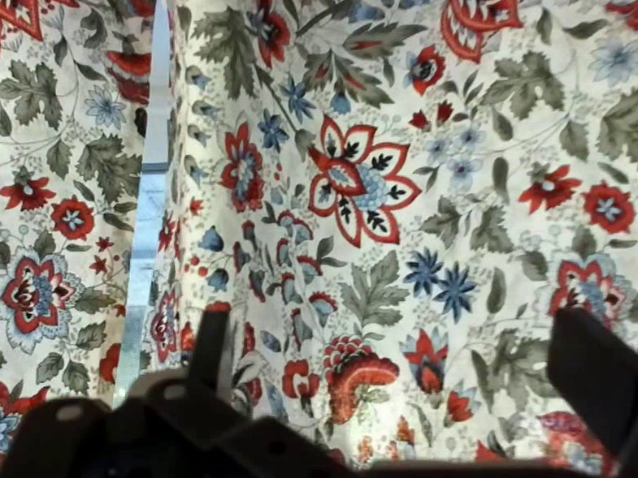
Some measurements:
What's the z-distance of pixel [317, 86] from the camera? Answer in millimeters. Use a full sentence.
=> Seen from the camera, pixel [317, 86] lies at a depth of 298 mm.
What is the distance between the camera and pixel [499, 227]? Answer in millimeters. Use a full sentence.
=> The distance between the lens and pixel [499, 227] is 251 mm.
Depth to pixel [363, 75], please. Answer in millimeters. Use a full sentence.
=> Seen from the camera, pixel [363, 75] lies at a depth of 311 mm.
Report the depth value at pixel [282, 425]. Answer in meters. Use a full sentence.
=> From where the picture was taken, pixel [282, 425] is about 0.096 m away.
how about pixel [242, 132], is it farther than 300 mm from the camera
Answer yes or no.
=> No
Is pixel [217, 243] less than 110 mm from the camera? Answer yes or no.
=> No
